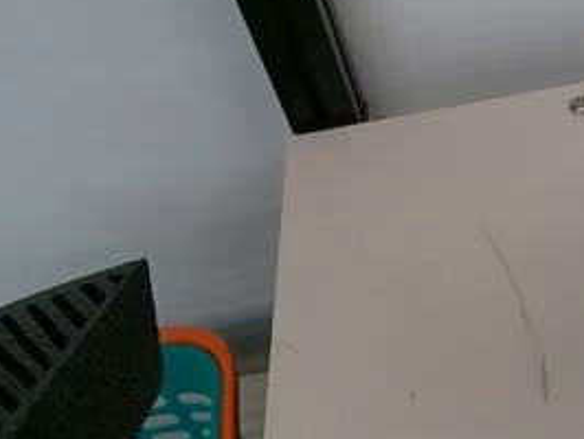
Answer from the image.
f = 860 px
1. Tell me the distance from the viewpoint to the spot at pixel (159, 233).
25.8 inches
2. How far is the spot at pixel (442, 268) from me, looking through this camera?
16.4 inches
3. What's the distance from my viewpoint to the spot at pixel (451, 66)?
21.0 inches
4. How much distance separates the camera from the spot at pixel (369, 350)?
15.7 inches
